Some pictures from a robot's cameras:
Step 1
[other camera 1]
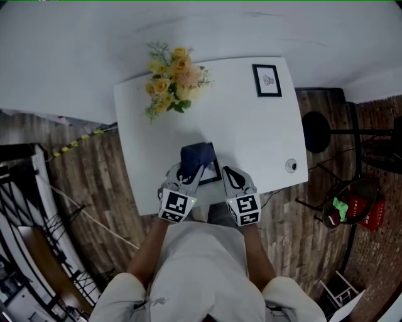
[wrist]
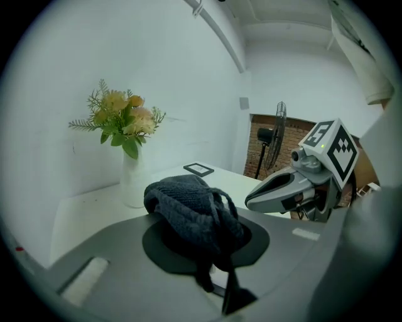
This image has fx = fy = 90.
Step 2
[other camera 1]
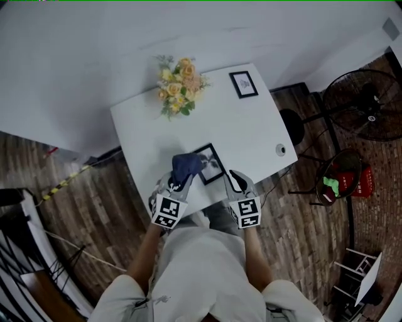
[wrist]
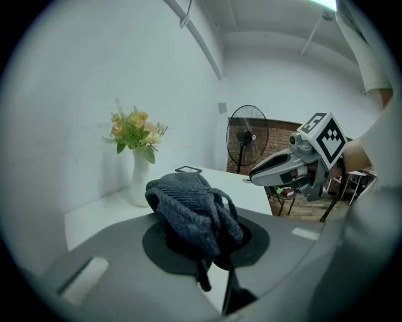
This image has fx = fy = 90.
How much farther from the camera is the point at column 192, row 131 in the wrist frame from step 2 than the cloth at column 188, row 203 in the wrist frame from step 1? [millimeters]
795 millimetres
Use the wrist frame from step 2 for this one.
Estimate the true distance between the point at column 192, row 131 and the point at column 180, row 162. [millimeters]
320 millimetres
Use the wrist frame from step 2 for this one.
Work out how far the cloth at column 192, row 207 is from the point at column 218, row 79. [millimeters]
2033 millimetres
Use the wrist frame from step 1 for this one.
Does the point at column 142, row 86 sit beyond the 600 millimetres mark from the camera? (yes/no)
no
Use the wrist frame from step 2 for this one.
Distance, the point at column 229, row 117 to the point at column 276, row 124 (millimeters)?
956 millimetres
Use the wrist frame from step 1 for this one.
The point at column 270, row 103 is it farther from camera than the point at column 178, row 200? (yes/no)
yes
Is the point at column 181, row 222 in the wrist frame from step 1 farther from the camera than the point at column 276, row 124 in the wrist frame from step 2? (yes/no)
no
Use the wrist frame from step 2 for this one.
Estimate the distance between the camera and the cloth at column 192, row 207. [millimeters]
74 millimetres
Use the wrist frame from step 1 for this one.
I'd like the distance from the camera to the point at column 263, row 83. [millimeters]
1159 millimetres
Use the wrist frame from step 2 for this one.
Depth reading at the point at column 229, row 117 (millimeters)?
1665 millimetres
